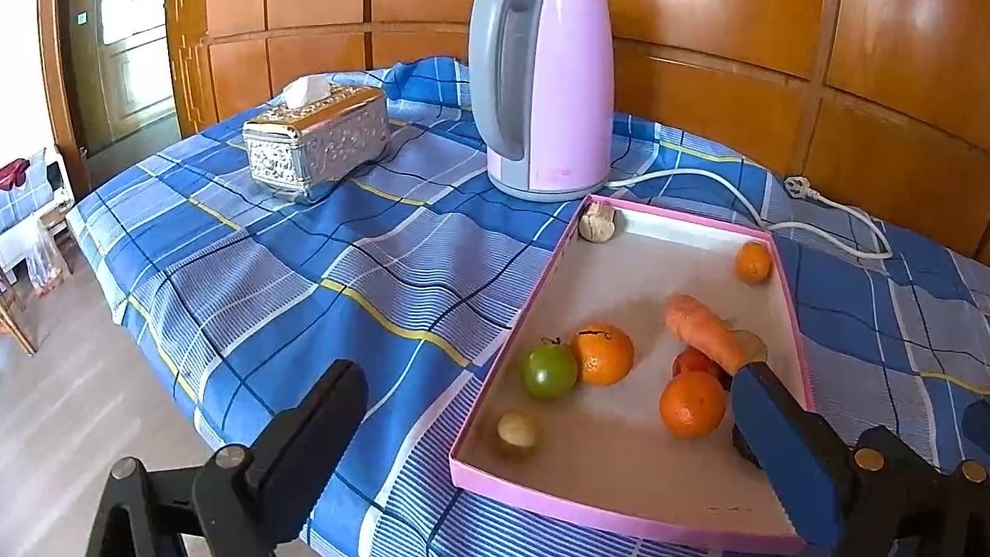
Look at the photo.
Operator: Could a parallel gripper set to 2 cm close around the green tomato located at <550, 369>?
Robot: no
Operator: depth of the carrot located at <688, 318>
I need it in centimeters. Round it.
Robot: 27 cm
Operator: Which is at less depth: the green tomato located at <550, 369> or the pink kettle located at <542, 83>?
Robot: the green tomato
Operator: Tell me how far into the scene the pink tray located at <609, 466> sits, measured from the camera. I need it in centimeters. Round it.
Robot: 21 cm
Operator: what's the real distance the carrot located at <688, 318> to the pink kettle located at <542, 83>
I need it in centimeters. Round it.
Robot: 26 cm
